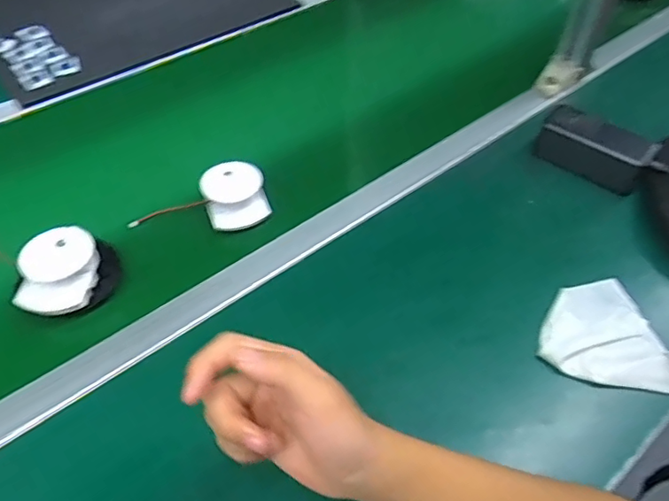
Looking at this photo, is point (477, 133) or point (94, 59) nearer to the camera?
point (477, 133)

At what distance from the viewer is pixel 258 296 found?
1.662 ft

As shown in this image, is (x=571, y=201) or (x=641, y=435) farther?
(x=571, y=201)

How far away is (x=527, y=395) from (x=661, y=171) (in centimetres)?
33.8

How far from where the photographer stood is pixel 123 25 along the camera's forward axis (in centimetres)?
102.6

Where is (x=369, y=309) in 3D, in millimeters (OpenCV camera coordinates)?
(34, 58, 526)

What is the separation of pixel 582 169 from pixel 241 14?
2.265 feet

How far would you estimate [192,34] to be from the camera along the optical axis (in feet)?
3.450

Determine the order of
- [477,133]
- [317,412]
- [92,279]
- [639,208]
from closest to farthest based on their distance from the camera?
[317,412], [92,279], [639,208], [477,133]

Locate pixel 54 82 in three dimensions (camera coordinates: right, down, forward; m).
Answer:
(-0.395, -0.236, 0.784)

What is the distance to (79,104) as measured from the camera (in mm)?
854

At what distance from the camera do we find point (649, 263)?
1.924ft

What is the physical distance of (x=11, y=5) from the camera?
0.940m

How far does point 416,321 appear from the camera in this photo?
21.08 inches

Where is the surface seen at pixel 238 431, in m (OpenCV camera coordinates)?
(-0.057, 0.108, 0.323)

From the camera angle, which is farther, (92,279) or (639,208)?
(639,208)

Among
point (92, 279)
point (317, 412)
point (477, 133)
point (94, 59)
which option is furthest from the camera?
point (94, 59)

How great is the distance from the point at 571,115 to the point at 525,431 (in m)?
0.390

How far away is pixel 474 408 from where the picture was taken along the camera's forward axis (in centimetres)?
48.8

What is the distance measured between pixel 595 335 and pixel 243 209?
388mm

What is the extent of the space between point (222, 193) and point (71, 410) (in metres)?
0.266

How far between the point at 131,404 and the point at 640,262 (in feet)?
1.767

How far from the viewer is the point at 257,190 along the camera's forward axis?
617mm
